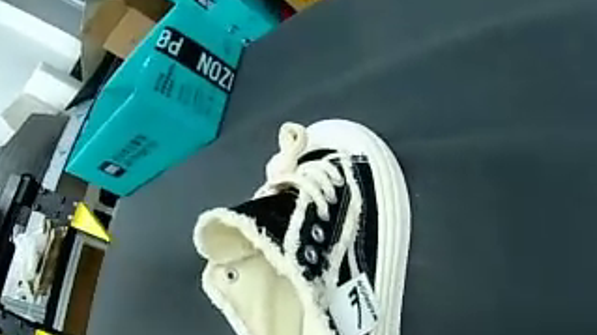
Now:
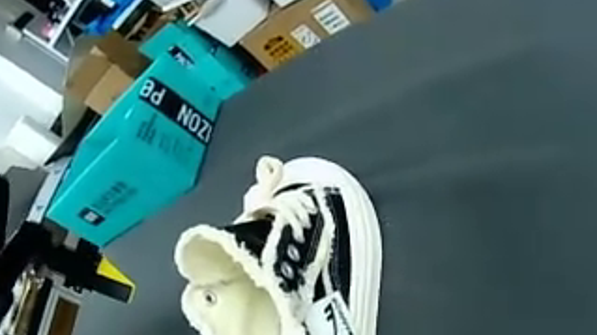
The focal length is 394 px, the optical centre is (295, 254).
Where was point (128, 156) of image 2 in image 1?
[146, 109]
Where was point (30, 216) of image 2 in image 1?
[51, 165]
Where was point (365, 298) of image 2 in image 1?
[392, 278]
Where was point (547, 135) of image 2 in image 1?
[591, 113]
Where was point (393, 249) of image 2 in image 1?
[422, 224]
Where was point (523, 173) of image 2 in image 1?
[563, 153]
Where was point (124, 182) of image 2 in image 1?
[144, 135]
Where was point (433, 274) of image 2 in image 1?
[463, 254]
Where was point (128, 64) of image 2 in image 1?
[146, 6]
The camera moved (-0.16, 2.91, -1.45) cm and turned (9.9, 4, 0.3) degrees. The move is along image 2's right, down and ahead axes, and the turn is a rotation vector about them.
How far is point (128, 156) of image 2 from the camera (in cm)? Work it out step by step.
In image 1: (146, 109)
Lens distortion: too large to triangulate
Estimated depth ≈ 52.3 cm
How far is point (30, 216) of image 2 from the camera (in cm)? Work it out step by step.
In image 1: (51, 165)
Lens distortion: too large to triangulate
Estimated depth ≈ 242.2 cm
